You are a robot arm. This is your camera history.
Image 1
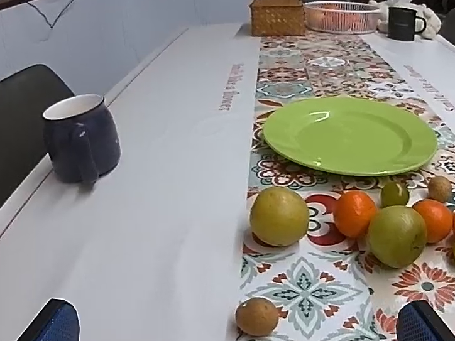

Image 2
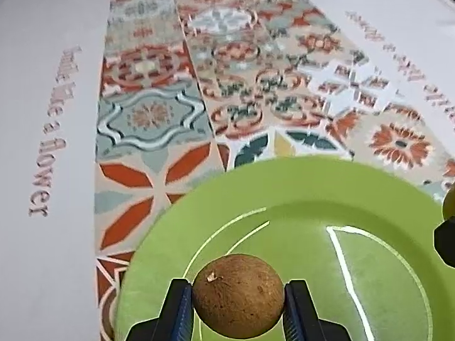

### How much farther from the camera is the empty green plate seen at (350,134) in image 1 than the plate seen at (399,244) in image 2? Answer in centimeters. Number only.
25.4

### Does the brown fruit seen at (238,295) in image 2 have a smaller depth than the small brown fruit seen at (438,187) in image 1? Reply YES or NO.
YES

